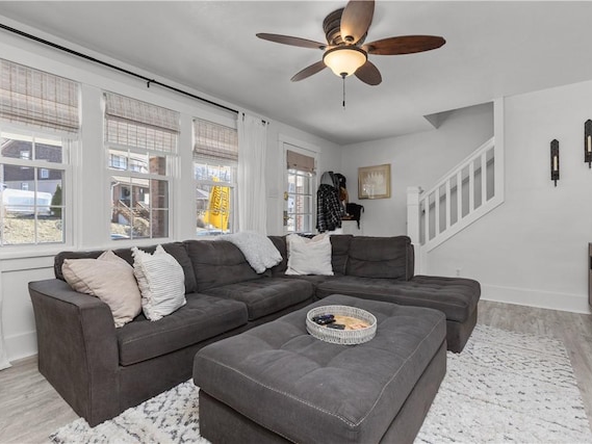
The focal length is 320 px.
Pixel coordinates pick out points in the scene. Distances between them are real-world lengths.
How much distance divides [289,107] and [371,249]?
7.22 ft

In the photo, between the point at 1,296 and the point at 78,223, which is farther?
the point at 78,223

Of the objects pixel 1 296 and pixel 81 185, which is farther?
pixel 81 185

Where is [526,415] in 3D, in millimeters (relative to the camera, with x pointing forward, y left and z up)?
(1740, -1236, -1037)

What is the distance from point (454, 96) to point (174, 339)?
4.04m

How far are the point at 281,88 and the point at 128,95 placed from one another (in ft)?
5.26

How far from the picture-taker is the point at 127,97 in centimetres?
306

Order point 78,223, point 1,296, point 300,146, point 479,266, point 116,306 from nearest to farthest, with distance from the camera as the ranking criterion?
point 116,306, point 1,296, point 78,223, point 479,266, point 300,146

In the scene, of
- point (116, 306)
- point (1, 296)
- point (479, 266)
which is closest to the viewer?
point (116, 306)

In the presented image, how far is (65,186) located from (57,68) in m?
0.97

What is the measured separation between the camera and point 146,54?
2891 millimetres

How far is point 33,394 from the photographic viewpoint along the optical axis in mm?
1919

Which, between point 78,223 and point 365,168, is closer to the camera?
point 78,223

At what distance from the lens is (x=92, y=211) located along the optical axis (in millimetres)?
2822

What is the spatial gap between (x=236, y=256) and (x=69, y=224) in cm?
148

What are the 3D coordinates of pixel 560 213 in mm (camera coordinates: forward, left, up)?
(3814, -3094, 98)

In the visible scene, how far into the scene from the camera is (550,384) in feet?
6.73

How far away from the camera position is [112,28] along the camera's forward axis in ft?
8.20

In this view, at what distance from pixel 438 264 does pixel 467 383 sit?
2.75m

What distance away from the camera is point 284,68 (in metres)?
3.15

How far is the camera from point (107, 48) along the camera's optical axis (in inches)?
110

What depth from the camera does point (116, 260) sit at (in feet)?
7.17

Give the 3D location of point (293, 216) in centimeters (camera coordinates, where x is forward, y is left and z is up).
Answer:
(562, 4, 9)
